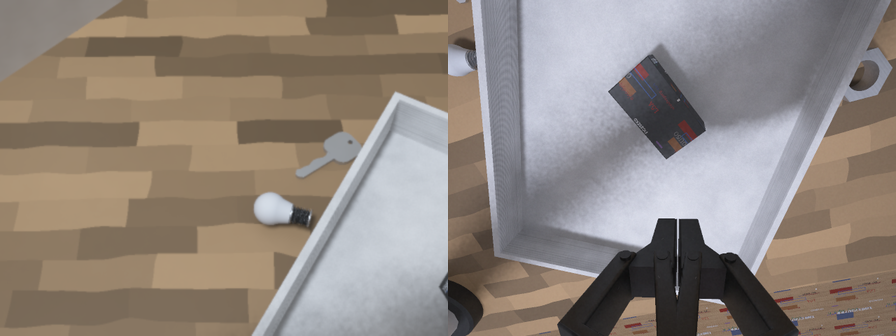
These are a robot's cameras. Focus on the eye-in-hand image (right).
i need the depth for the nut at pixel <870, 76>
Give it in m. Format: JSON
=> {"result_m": 0.189}
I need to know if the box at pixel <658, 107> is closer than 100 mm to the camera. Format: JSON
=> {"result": false}
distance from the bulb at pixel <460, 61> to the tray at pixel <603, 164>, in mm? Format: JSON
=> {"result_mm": 128}
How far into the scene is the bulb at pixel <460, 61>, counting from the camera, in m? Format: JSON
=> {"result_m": 0.192}
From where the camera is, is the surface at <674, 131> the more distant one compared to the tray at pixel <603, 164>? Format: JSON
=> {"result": false}
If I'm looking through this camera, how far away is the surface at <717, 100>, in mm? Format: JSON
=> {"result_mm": 208}
